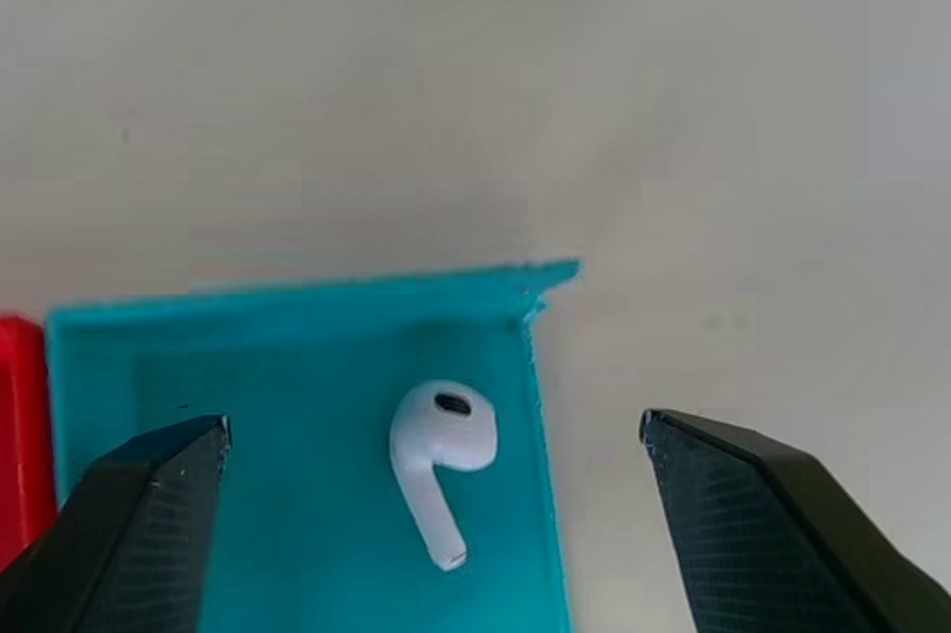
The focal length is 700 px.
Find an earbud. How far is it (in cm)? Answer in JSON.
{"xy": [440, 438], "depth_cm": 11.6}
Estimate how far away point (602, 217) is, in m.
0.14
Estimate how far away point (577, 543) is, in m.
0.13
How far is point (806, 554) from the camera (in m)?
0.06
